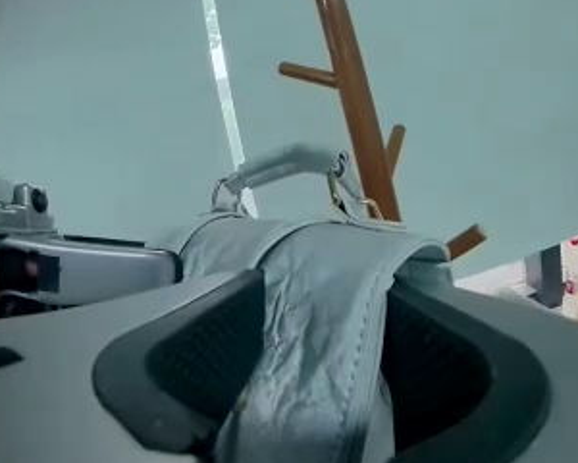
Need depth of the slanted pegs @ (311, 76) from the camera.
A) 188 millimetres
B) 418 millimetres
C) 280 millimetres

C

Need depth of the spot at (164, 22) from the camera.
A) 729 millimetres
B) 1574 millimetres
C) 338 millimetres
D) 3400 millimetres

A

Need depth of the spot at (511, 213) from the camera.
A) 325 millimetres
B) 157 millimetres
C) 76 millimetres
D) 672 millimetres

D

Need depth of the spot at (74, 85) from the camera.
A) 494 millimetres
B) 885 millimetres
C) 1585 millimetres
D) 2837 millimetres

B

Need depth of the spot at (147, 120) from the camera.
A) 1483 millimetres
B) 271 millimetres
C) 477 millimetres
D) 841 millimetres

D

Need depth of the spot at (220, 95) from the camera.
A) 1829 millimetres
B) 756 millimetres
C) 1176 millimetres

B

